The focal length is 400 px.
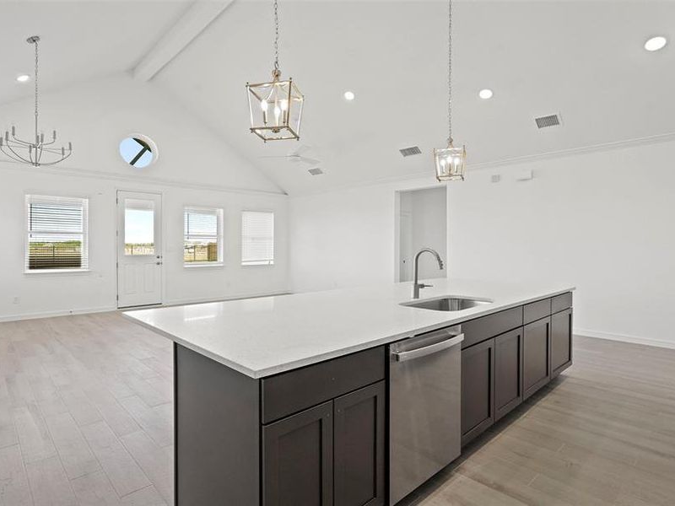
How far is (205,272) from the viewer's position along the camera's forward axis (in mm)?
8373

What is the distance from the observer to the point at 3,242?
19.0 ft

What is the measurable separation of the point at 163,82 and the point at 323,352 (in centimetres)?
742

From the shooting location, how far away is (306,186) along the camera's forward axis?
9197 mm

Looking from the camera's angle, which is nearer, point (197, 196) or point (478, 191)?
point (478, 191)

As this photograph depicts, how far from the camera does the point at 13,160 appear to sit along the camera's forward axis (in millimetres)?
5856

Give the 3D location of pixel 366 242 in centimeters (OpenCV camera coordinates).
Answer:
(58, -22, 846)

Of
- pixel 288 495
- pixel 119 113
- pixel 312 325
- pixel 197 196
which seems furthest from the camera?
pixel 197 196

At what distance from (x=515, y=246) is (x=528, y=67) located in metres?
2.64

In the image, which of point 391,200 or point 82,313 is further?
point 391,200

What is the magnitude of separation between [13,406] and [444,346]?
124 inches

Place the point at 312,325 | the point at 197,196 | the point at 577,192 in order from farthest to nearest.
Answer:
the point at 197,196
the point at 577,192
the point at 312,325

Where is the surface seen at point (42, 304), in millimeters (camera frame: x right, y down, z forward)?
(-4869, 842, 6173)

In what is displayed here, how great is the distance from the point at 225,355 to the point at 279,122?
1313 millimetres

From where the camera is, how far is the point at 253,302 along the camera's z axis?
254cm

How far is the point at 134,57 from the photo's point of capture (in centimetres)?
604

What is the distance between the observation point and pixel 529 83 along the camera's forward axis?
16.3 feet

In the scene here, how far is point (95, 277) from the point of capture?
6.77 metres

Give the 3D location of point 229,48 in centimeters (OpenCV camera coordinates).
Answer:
(-162, -303, 579)

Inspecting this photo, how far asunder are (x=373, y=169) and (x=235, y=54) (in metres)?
3.23

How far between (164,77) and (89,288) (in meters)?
4.02

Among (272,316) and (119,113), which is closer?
(272,316)

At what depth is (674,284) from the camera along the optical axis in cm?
515
